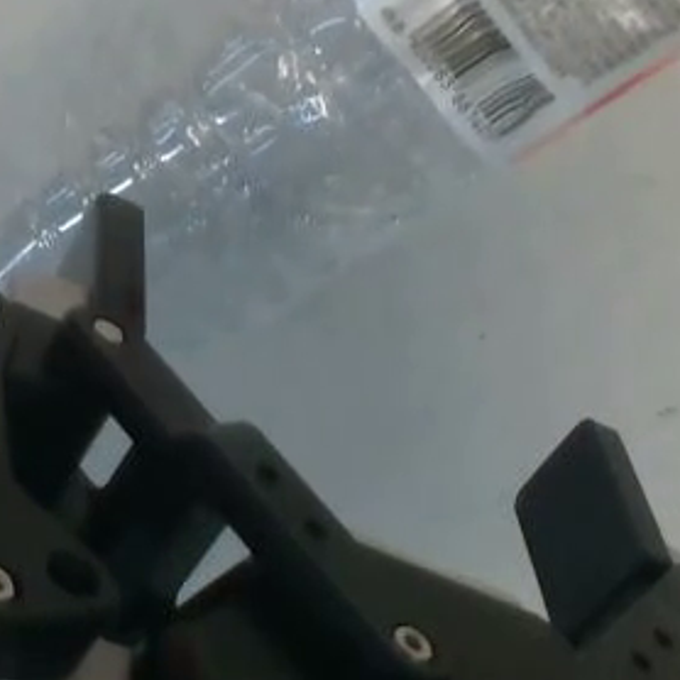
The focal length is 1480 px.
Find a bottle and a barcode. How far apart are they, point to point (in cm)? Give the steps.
Bottle: at (355, 72), depth ~ 26.1 cm
Barcode: at (461, 45), depth ~ 25.4 cm
Offset across the image ~ 1.7 cm
Depth offset = 26.1 - 25.4 = 0.7 cm
Total distance = sqrt(offset across the image**2 + depth offset**2) = sqrt(1.7**2 + 0.7**2) = 1.8 cm
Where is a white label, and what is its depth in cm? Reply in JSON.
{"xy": [519, 33], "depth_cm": 25.1}
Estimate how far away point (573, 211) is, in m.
0.355
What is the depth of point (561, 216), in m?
0.357
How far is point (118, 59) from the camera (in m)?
0.330
